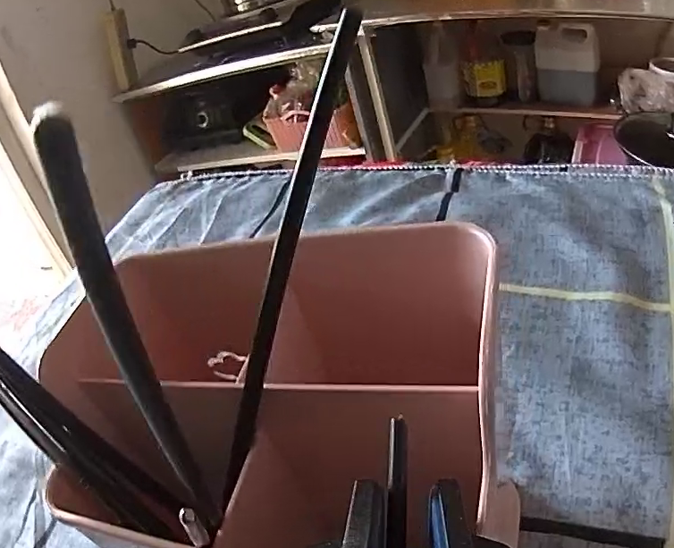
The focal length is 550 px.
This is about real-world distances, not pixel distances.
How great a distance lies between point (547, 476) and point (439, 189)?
0.28 m

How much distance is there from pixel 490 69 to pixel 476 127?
194 mm

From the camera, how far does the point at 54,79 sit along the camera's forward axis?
1246 millimetres

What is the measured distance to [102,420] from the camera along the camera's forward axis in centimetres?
18.4

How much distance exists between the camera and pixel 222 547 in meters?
0.13

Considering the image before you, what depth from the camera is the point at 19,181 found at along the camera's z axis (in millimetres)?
1295

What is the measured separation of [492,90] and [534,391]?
1.26 metres

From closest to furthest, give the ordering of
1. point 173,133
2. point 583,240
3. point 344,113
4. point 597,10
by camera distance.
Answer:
point 583,240 < point 597,10 < point 344,113 < point 173,133

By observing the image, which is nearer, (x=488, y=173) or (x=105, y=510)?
(x=105, y=510)

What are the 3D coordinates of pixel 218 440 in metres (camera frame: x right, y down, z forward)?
(-0.039, 0.053, 0.170)

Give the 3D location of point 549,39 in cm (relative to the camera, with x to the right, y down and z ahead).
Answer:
(50.2, -60.2, 121.2)

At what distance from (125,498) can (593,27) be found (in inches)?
55.70

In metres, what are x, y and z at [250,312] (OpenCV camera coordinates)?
(-0.031, 0.013, 0.199)

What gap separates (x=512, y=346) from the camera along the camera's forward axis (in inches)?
11.55

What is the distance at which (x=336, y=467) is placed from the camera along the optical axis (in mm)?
160

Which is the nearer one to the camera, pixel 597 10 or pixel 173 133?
pixel 597 10

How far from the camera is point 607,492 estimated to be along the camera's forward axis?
20.7cm

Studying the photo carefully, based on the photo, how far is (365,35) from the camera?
1.10m

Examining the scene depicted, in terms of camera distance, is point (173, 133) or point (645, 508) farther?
point (173, 133)

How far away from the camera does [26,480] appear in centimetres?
31.8

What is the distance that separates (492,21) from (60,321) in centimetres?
124.5

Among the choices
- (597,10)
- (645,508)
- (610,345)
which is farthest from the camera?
(597,10)

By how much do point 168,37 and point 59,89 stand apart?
0.41m
